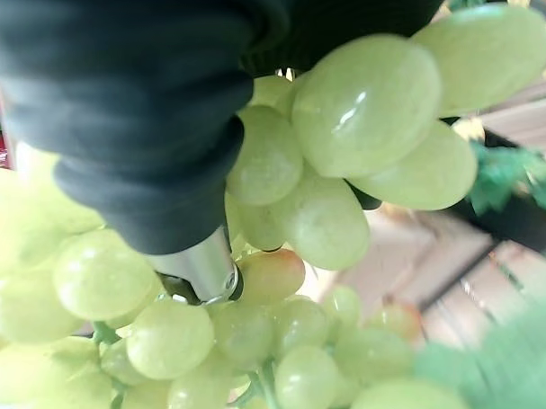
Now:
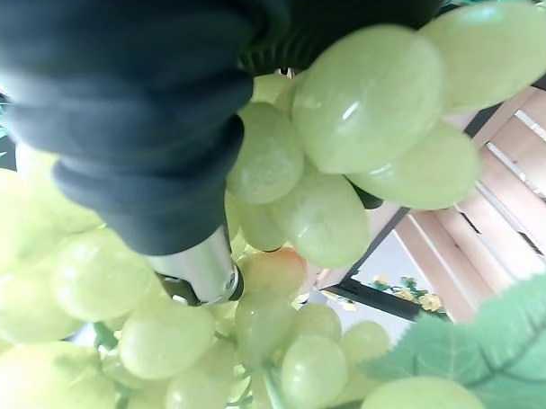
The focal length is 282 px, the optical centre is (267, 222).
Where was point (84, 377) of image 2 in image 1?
moved
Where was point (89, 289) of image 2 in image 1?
moved
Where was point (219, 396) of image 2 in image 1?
moved
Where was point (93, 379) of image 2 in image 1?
moved
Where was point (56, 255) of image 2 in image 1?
moved
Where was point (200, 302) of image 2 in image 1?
on the gripper
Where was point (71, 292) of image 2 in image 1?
moved
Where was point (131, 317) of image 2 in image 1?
moved
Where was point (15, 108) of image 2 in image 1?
on the gripper
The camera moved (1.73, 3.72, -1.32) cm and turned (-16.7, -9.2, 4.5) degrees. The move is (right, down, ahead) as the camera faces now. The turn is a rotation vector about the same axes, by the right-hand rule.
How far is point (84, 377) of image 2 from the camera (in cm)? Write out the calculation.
Match in image 1: it moved, so can't triangulate
Depth ≈ 9.5 cm
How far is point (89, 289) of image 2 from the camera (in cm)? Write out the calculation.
Match in image 1: it moved, so can't triangulate
Depth ≈ 7.9 cm
